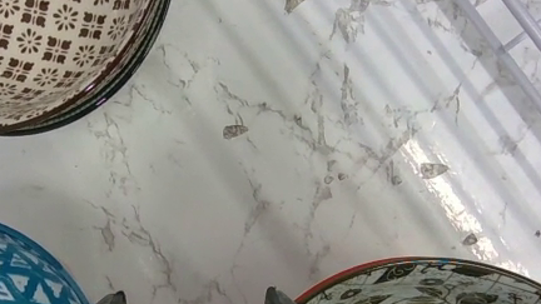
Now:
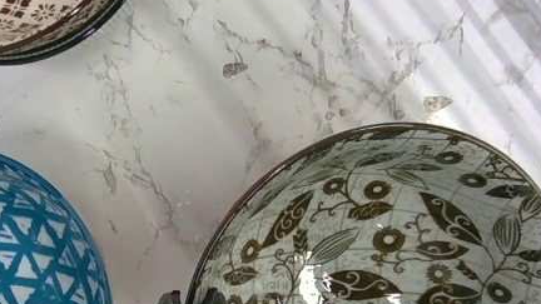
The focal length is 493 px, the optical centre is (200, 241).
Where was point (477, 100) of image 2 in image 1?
[473, 168]
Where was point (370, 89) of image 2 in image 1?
[368, 154]
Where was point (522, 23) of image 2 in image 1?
[516, 95]
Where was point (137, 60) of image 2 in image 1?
[137, 119]
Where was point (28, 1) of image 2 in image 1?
[30, 65]
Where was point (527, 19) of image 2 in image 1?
[520, 92]
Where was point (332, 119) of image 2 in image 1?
[331, 183]
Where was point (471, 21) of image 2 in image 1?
[467, 92]
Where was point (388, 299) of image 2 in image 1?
out of view
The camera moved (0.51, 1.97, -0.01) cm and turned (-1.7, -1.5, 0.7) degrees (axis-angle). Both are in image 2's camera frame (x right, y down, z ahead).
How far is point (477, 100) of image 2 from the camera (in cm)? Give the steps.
In image 1: (473, 168)
Lens distortion: small
Corrected for the turn = (473, 168) rotated by (1.7, 1.5, -0.7) degrees = (491, 148)
Disparity in y = 148 - 100 = 48 px
Pixels from centre = 148 - 241 = -93 px
Depth = (focal length × move down - pixels from centre × move ahead) / disparity = (493 × 1.97 - (-93) × (-0.01)) / 48 = (971.21 - 0.93) / 48 = 970.28 / 48 = 20.2 cm
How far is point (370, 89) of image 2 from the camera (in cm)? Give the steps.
In image 1: (368, 154)
Lens distortion: small
Corrected for the turn = (368, 154) rotated by (1.7, 1.5, -0.7) degrees = (382, 136)
Disparity in y = 136 - 89 = 47 px
Pixels from centre = 136 - 241 = -105 px
Depth = (focal length × move down - pixels from centre × move ahead) / disparity = (493 × 1.97 - (-105) × (-0.01)) / 47 = (971.21 - 1.05) / 47 = 970.16 / 47 = 20.6 cm
